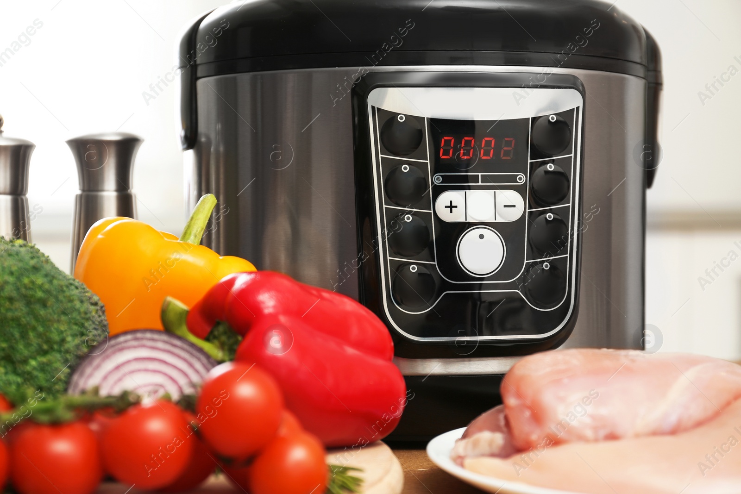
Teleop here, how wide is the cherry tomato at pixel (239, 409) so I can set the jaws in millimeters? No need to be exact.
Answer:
35 mm
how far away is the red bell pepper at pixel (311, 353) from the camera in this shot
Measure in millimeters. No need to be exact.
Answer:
455 mm
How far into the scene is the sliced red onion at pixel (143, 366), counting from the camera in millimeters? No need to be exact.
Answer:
444 mm
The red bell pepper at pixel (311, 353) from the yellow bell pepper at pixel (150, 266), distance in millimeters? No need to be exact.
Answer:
132 mm
